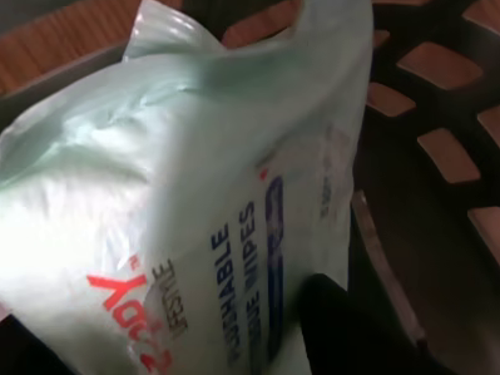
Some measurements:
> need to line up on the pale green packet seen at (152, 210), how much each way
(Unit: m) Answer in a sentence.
To face the pale green packet seen at (152, 210) head-on, the hand should translate 0.005m left and 0.035m up.
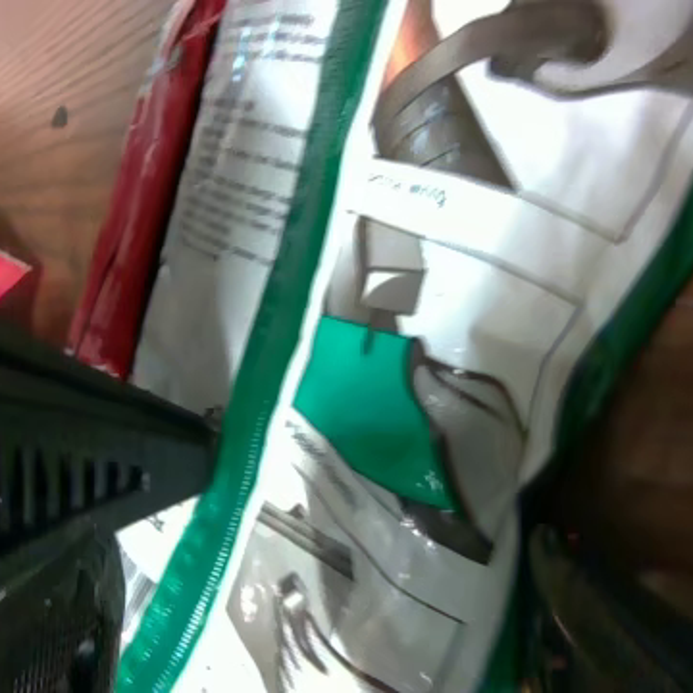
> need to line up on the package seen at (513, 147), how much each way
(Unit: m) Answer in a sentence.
To face the package seen at (513, 147) head-on, the hand should translate 0.031m right and 0.059m up.
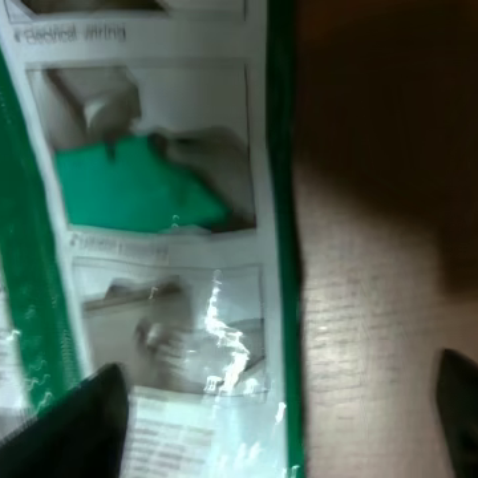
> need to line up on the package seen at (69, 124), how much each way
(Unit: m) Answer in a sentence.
To face the package seen at (69, 124) head-on, the hand should translate 0.047m left and 0.053m up.
